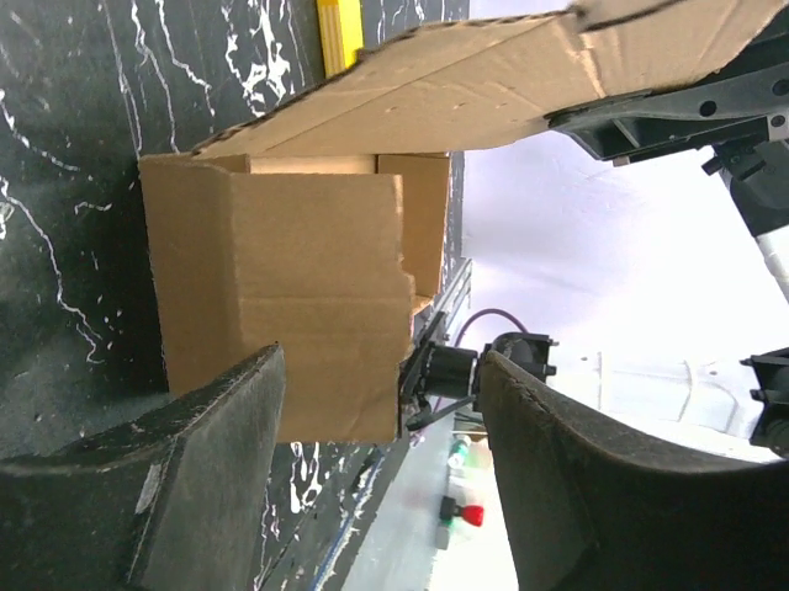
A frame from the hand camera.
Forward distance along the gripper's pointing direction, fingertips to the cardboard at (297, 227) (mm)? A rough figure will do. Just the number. 19
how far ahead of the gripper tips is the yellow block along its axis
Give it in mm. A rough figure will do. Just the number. 209
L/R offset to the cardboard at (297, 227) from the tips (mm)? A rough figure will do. 22 left
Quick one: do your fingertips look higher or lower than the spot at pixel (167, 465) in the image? higher
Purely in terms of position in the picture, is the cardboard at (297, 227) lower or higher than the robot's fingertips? higher
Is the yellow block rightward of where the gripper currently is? no
